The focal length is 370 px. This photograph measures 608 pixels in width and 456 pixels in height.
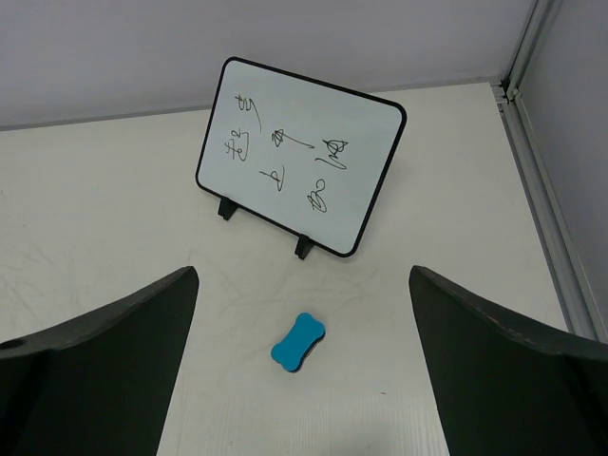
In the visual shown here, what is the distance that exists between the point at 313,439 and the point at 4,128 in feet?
3.047

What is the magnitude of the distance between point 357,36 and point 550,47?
0.986ft

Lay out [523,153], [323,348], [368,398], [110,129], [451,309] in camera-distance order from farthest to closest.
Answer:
[110,129], [523,153], [323,348], [368,398], [451,309]

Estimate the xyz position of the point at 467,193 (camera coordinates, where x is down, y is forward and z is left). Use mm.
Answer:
(-60, 553, -244)

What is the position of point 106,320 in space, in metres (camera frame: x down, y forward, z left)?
(0.021, 0.090, 0.049)

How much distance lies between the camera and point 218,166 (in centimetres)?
58.7

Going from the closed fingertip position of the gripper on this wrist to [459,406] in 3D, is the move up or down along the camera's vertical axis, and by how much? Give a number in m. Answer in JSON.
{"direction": "down", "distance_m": 0.031}

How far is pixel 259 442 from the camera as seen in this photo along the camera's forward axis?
431 mm

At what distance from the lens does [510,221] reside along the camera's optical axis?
20.46 inches

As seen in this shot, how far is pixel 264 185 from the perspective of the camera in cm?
55.1

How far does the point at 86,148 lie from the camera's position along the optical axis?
0.740m

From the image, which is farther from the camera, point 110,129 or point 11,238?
point 110,129

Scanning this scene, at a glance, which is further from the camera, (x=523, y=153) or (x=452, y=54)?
(x=452, y=54)

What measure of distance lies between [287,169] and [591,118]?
0.408m

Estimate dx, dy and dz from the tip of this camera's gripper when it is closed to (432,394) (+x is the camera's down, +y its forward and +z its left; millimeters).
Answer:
(170, 278, -150)

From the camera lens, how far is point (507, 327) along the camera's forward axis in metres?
0.086

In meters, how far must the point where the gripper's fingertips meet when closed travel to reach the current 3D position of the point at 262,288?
0.388

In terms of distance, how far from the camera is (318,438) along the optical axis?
423 mm

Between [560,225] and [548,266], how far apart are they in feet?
0.231

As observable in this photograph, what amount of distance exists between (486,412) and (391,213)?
481 millimetres

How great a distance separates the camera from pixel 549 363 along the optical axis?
65mm

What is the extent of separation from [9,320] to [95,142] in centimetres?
36.8

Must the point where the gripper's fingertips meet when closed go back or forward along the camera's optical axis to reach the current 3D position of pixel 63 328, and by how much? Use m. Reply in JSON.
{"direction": "back", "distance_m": 0.062}

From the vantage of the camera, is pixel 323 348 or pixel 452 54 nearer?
pixel 323 348

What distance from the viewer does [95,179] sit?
0.692 m

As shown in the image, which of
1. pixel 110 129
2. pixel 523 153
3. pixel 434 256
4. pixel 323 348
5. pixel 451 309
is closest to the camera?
pixel 451 309

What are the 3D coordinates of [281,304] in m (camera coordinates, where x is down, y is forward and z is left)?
(0.099, 0.512, 0.032)
